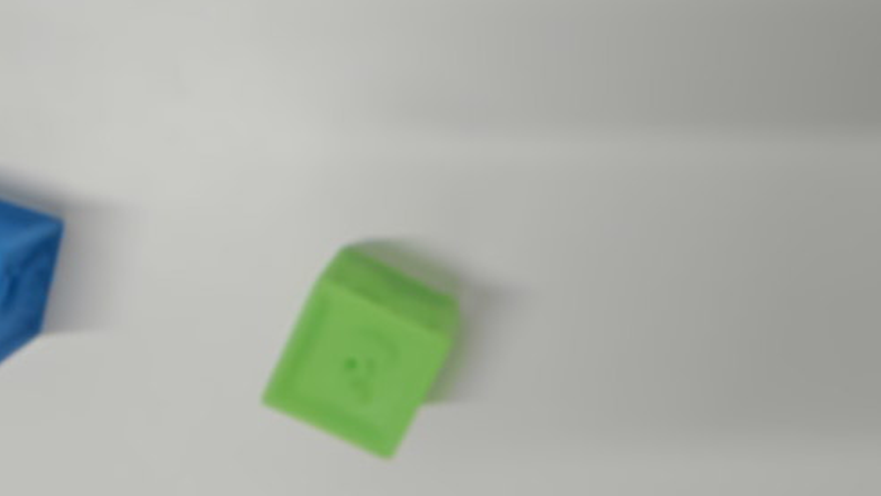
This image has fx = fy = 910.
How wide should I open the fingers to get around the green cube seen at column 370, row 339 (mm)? Something like 53 mm.
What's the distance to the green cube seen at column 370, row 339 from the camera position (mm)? Close to 337 mm.
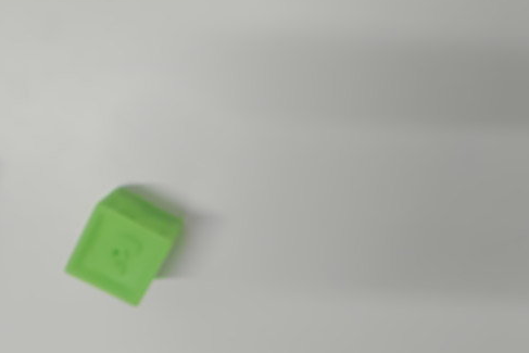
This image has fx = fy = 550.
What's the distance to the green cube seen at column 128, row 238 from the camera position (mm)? Close to 367 mm.
